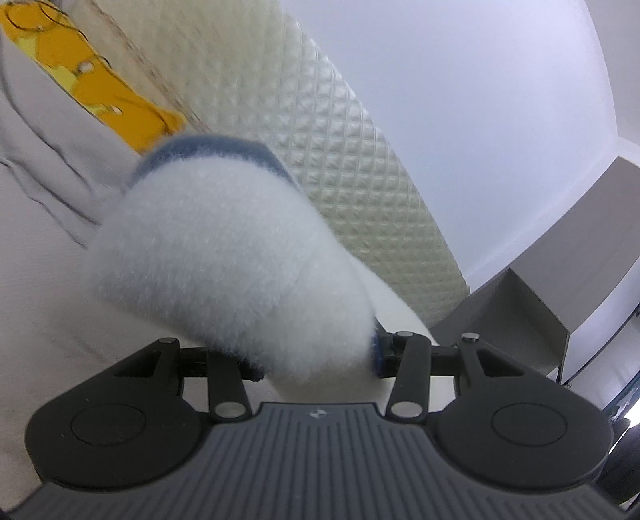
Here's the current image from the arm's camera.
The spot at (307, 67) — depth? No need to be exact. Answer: 0.70 m.
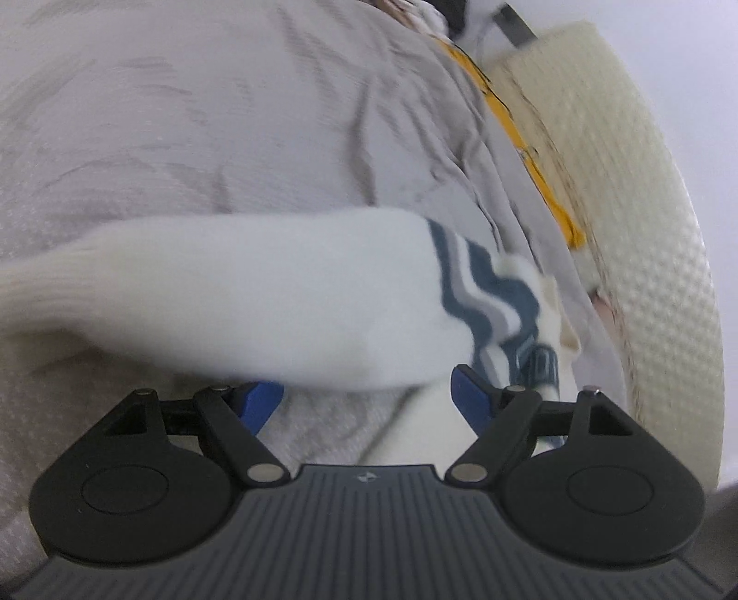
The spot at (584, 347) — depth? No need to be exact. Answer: 0.68 m.
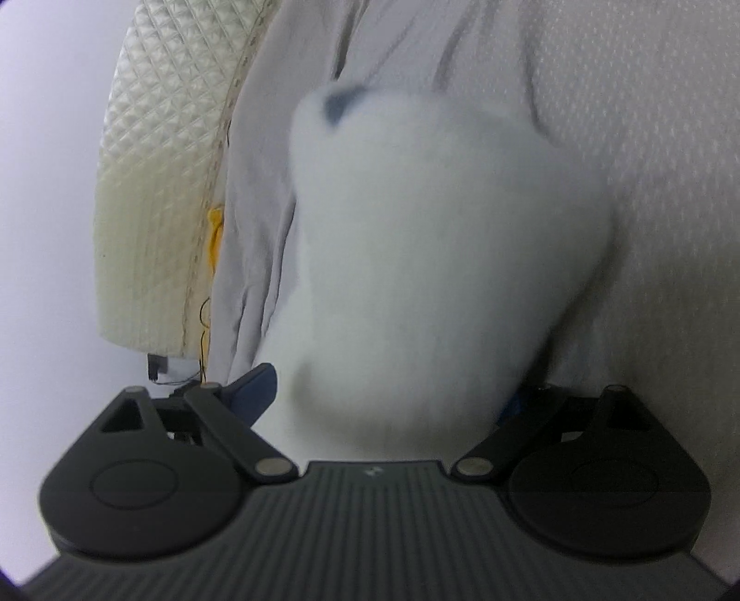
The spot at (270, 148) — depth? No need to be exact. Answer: 0.55 m.
